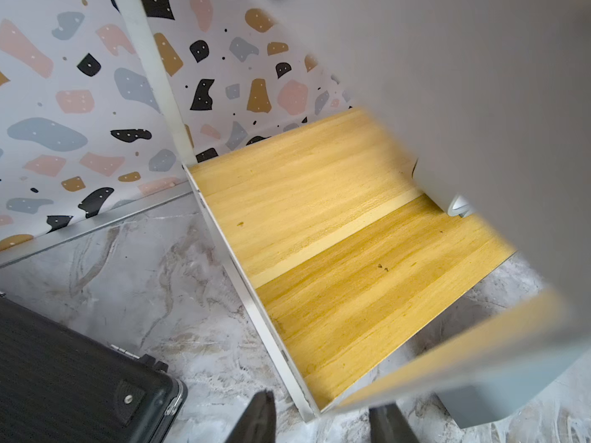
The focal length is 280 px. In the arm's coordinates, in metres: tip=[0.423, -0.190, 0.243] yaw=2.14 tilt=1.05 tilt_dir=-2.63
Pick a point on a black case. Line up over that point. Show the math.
Black case: pixel (29, 415)
Spot straight below the gripper: (301, 430)
Offset right in the image ≈ -0.215 m
Offset up in the image ≈ 0.007 m
Image right, in the arm's axes = (cos(yaw), sin(yaw)) = (cos(2.14), sin(2.14)) = (-0.539, 0.842)
Image up, in the arm's axes = (-sin(yaw), cos(yaw)) = (-0.842, -0.539)
Move = offset right × image right + offset up × image up = -0.215 × (-0.539, 0.842) + 0.007 × (-0.842, -0.539) = (0.110, -0.185) m
New position = tip + move = (0.423, -0.190) + (0.110, -0.185) = (0.533, -0.375) m
Distance to move = √(0.110² + (-0.185)²) = 0.215 m
Already lined up (within 0.02 m)? 0.215 ≥ 0.02, so no
